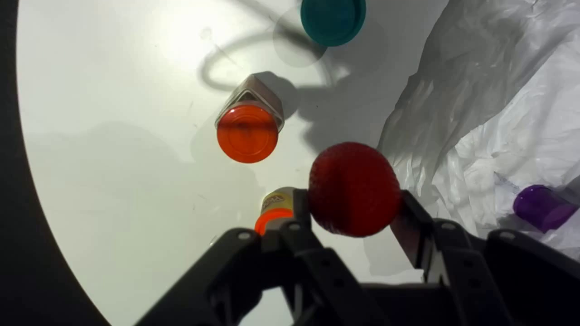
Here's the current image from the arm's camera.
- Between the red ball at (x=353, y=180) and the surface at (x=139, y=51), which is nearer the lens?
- The red ball at (x=353, y=180) is in front.
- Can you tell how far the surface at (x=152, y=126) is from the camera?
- Roughly 33.5 centimetres.
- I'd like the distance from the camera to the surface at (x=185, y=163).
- Roughly 35.2 centimetres from the viewpoint.
